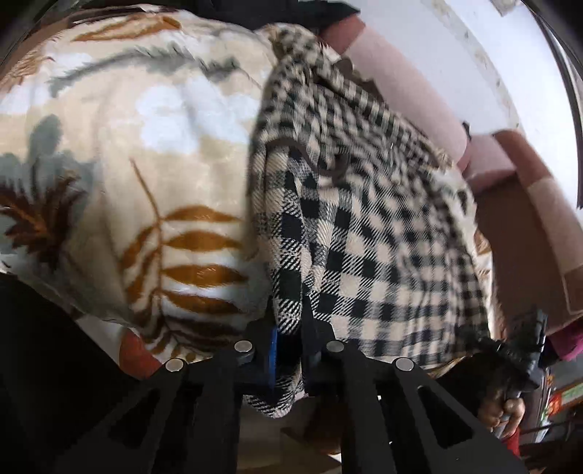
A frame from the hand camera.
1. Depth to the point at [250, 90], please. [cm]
18.3 cm
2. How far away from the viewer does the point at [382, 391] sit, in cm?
6.4 cm
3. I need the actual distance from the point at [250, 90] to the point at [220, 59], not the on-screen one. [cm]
7.0 cm
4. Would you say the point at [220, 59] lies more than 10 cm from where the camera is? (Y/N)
Y
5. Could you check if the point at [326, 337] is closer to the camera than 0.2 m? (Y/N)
Y
